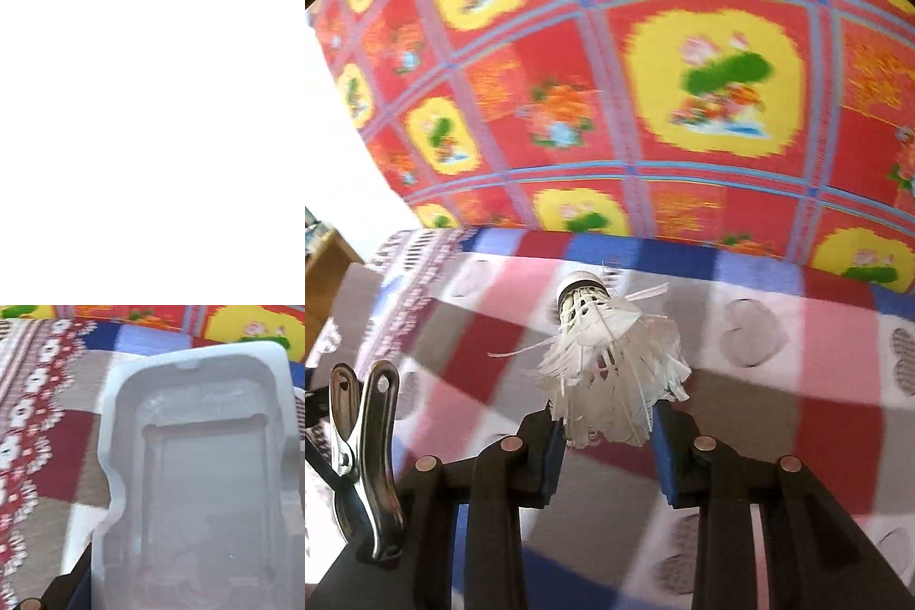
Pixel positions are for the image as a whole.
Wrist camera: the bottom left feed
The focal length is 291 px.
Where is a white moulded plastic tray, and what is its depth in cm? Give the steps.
Position in the image: (202, 509)
Opposite edges: (111, 501), (300, 501)
Size in pixels = 300 − 111 = 189 px
True size ≈ 6.4 cm
Depth = focal length × true size / size in pixels = 291 × 6.4 / 189 = 9.9 cm
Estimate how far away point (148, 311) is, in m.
0.272
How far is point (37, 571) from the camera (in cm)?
17.0
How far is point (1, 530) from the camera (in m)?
0.176
